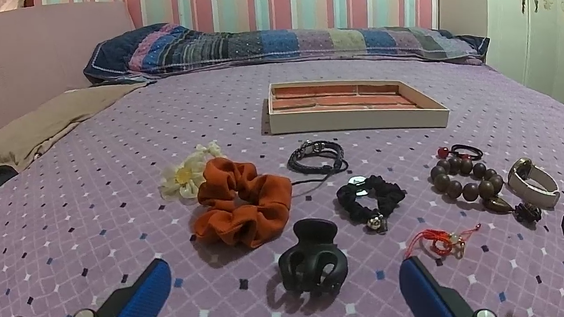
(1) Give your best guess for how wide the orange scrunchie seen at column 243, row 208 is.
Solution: about 84 millimetres
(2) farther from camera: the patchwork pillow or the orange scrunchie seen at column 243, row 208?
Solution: the patchwork pillow
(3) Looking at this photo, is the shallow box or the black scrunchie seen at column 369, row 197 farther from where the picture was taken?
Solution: the shallow box
